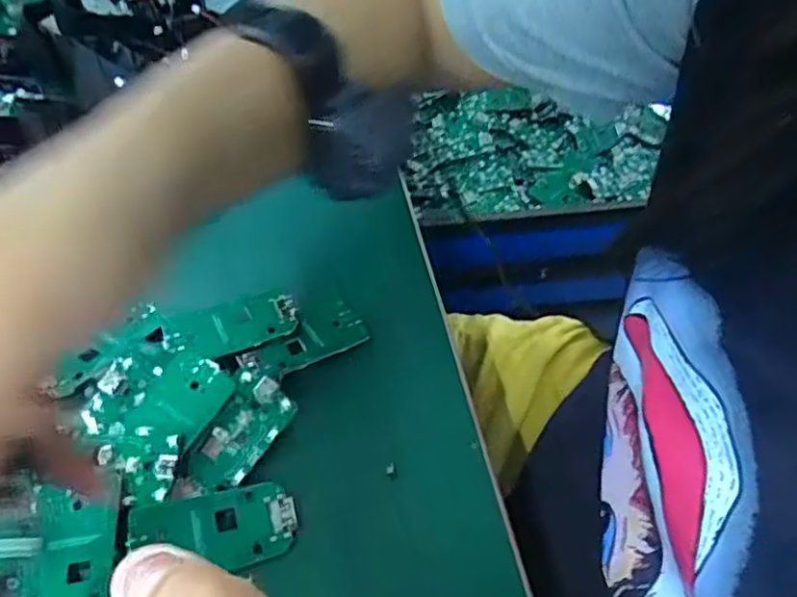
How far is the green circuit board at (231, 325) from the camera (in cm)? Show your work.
Edges: (173, 342), (297, 309)
True size ≈ 6.2 cm
Size in the image = sqrt((297 - 173)^2 + (342 - 309)^2) = 128 px
Focal length ≈ 640 px
Distance = focal length * true size / size in the image = 640 * 6.2 / 128 = 31.0 cm
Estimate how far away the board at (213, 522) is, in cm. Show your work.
Edges: (126, 544), (297, 512)
True size ≈ 6.9 cm
Size in the image = sqrt((297 - 126)^2 + (544 - 512)^2) = 174 px
Distance = focal length * true size / size in the image = 640 * 6.9 / 174 = 25.4 cm
